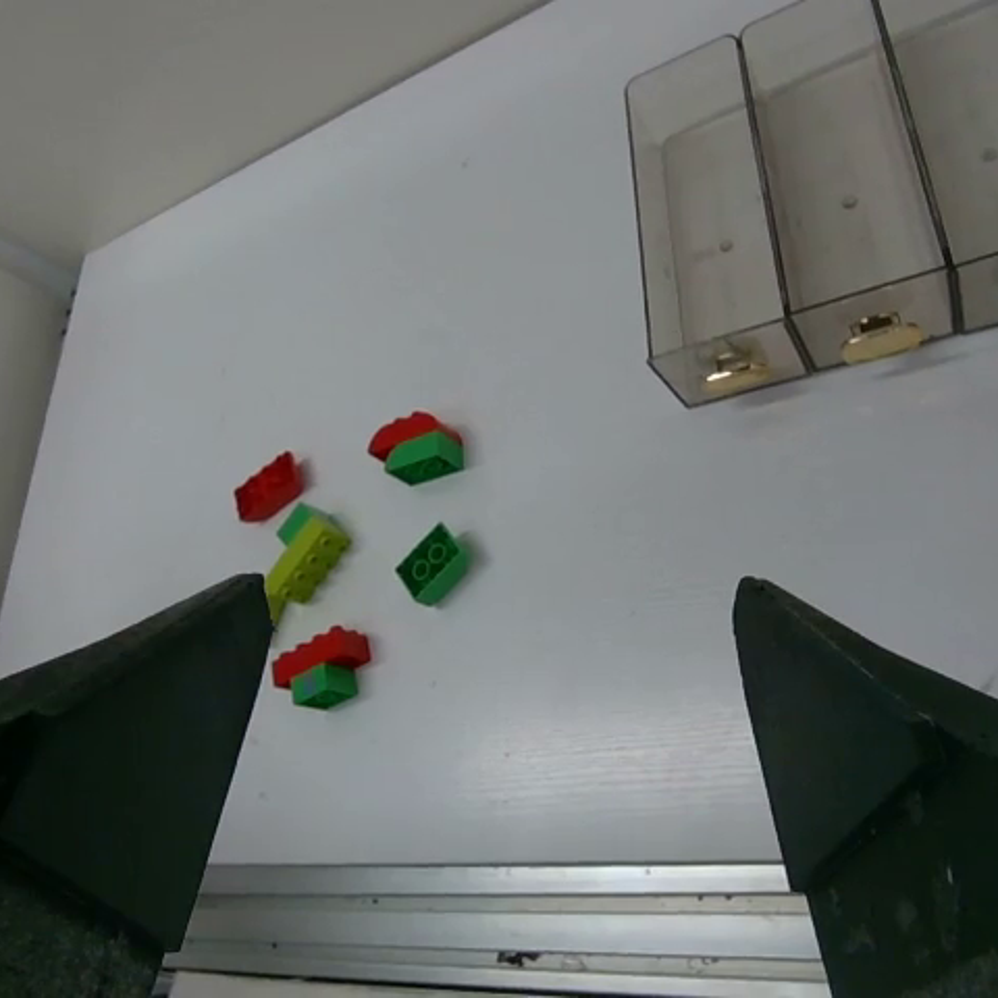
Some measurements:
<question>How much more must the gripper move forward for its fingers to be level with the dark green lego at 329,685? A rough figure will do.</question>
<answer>0.17 m.</answer>
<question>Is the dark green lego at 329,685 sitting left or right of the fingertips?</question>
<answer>Left.</answer>
